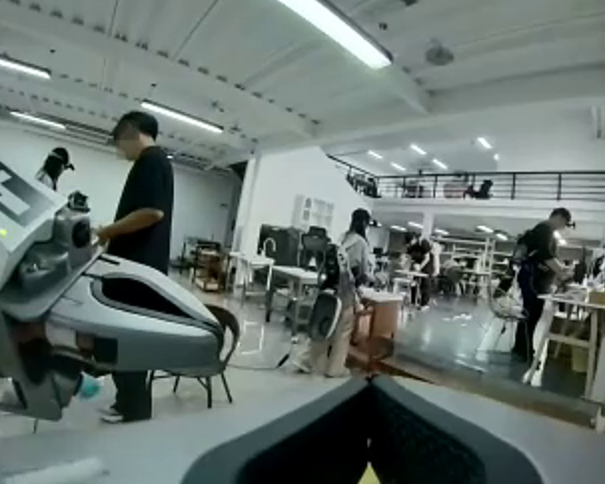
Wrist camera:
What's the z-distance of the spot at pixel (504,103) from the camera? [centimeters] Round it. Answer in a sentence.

In camera coordinates, the spot at pixel (504,103) has a depth of 216 centimeters.

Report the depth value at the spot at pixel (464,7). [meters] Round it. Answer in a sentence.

In camera coordinates, the spot at pixel (464,7) has a depth of 1.52 meters.

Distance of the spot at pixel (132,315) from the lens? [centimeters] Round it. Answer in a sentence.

Along the camera's viewing axis, the spot at pixel (132,315) is 18 centimeters out.

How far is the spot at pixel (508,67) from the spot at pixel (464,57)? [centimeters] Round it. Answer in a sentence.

The Euclidean distance from the spot at pixel (508,67) to the spot at pixel (464,57) measures 40 centimeters.

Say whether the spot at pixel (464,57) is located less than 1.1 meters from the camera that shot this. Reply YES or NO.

NO

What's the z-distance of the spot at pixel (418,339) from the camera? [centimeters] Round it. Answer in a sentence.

The distance between the lens and the spot at pixel (418,339) is 318 centimeters.

